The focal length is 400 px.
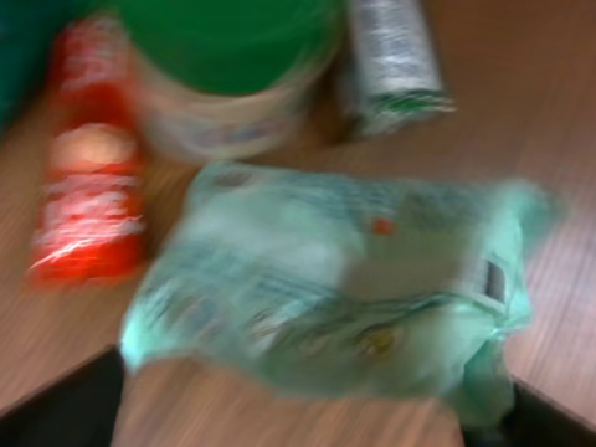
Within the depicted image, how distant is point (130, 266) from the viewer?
147 millimetres

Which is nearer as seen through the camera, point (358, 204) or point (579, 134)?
point (358, 204)

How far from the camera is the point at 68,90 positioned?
156 mm

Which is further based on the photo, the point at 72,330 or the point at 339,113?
the point at 339,113

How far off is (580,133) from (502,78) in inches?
1.91

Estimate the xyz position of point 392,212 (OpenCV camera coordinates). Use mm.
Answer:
(39, -4, 167)

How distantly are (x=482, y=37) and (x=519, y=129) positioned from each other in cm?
5.2

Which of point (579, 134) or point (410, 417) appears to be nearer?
point (410, 417)

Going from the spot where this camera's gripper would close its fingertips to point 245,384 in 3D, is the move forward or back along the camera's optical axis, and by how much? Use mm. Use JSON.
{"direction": "forward", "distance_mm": 59}

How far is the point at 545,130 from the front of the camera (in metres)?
0.202

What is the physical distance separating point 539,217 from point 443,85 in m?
0.078

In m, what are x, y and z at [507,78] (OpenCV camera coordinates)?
(0.106, -0.073, 0.205)

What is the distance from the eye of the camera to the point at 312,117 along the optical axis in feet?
0.595

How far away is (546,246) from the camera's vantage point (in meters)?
0.189

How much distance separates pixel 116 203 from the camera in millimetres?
146

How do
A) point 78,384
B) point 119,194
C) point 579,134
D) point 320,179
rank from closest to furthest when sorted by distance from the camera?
point 78,384, point 119,194, point 320,179, point 579,134

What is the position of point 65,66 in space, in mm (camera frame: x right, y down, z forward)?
(-95, -64, 160)

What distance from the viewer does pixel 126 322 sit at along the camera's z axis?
5.97 inches

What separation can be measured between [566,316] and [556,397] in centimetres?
3.6

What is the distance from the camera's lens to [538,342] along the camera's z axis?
17.8cm

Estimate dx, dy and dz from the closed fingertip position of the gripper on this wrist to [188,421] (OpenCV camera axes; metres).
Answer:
(-0.038, 0.039, 0.053)

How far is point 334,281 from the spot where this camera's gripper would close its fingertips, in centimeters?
6.0

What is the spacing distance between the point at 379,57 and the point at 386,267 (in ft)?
0.277

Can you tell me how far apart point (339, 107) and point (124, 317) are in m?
0.127

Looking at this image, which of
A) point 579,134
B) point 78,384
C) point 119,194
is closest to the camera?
point 78,384

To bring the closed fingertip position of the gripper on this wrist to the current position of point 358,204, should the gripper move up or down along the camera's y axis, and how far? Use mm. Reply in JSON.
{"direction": "up", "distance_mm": 42}

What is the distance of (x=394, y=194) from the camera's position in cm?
17.3
